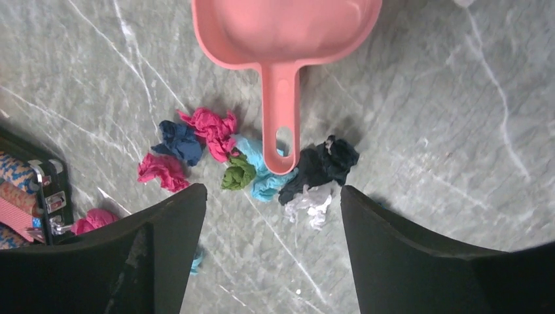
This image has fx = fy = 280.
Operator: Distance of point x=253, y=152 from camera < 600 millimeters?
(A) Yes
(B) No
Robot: (A) Yes
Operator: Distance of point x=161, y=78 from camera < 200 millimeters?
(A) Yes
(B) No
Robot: (B) No
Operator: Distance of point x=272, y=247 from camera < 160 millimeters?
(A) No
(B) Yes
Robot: (A) No
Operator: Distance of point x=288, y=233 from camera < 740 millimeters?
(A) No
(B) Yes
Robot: (B) Yes
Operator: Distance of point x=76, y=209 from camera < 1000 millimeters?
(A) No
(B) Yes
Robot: (B) Yes
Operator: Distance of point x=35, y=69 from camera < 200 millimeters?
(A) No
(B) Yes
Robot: (A) No
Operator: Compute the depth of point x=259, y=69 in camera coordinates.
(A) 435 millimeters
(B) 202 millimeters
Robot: (B) 202 millimeters
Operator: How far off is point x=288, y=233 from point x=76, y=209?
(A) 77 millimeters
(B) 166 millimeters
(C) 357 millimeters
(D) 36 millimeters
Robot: (C) 357 millimeters
